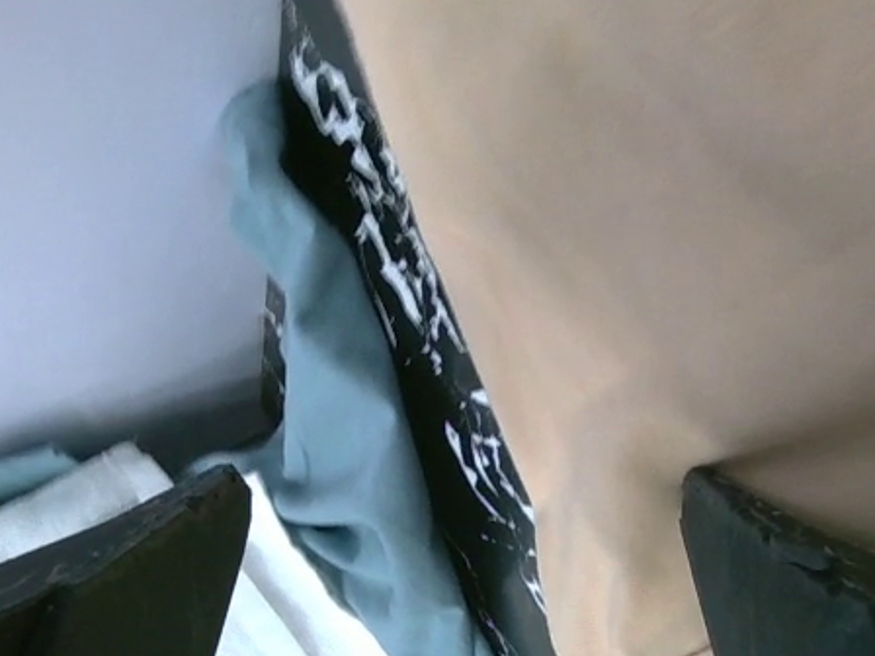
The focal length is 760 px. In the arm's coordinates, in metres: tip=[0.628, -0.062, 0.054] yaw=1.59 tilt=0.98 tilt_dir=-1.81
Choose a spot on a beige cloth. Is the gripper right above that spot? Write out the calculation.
Beige cloth: at (752, 174)
Spot straight below the gripper: (572, 433)
Offset right in the image ≈ 0.025 m
Offset up in the image ≈ 0.065 m
Image right, in the arm's axes = (cos(yaw), sin(yaw)) = (cos(1.59), sin(1.59)) = (-0.019, 1.000)
Image up, in the arm's axes = (-sin(yaw), cos(yaw)) = (-1.000, -0.019)
Move = offset right × image right + offset up × image up = 0.025 × (-0.019, 1.000) + 0.065 × (-1.000, -0.019) = (-0.065, 0.024) m
Target = tip + move = (0.628, -0.062) + (-0.065, 0.024) = (0.563, -0.038) m
Distance to move = √((-0.065)² + 0.024²) = 0.069 m
Lined up (within 0.02 m)? 0.069 ≥ 0.02, so no
